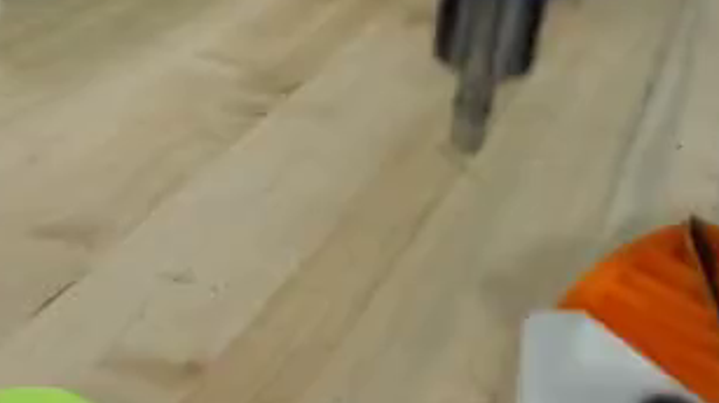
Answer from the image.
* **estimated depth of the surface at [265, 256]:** 0.448 metres
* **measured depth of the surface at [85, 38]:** 0.658 metres
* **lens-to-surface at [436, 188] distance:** 0.493 metres
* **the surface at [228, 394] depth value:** 0.372 metres
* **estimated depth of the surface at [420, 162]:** 0.514 metres
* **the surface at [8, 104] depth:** 0.581 metres
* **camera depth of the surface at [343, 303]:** 0.416 metres
